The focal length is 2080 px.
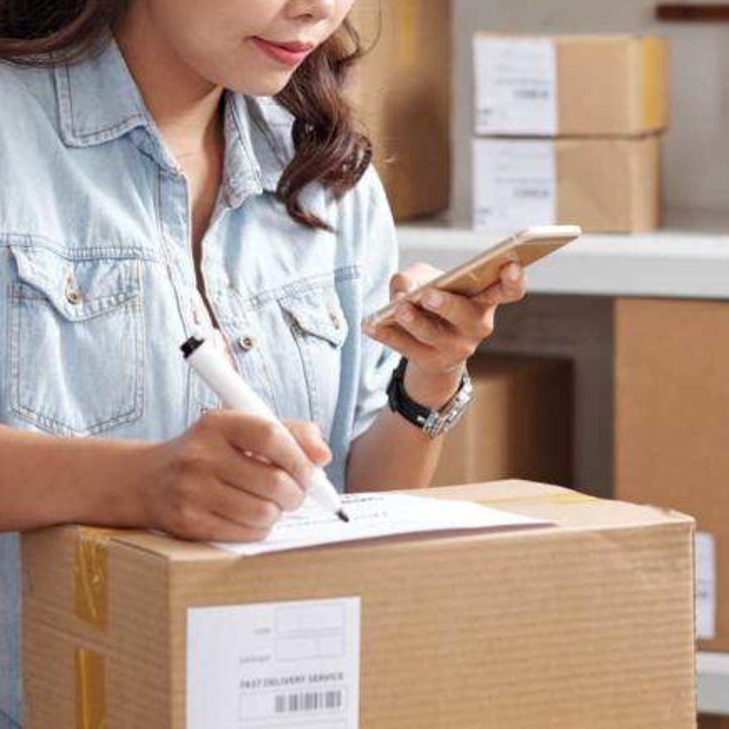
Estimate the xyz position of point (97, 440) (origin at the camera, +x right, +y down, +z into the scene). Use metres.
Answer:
(-0.13, 0.04, 1.01)

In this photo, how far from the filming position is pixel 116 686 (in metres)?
0.94

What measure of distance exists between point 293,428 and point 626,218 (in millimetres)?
1362

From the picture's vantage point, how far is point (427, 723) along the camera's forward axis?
0.94 metres

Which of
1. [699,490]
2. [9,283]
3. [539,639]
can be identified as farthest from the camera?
[699,490]

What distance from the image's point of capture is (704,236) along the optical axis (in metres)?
2.29

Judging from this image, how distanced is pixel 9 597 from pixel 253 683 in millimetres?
324

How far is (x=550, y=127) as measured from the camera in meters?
2.25

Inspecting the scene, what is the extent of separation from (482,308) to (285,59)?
0.19 metres

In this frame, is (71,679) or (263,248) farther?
(263,248)

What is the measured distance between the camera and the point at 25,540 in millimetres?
1017

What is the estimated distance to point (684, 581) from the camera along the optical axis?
3.24ft

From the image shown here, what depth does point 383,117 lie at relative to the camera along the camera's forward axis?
2325mm

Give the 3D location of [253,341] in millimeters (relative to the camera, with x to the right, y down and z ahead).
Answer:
(-68, -14, 1269)

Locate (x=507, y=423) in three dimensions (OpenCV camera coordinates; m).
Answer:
(0.17, 0.07, 2.42)

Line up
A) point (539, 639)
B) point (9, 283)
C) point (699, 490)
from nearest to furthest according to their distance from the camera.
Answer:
point (539, 639), point (9, 283), point (699, 490)

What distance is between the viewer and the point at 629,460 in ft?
7.40

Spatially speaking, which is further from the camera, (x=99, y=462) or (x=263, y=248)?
(x=263, y=248)

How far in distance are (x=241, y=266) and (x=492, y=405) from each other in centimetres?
110

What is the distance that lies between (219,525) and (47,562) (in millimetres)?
115

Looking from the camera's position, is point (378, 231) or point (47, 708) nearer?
point (47, 708)

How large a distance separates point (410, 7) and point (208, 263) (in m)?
1.15

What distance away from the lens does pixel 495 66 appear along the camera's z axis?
2.26 metres
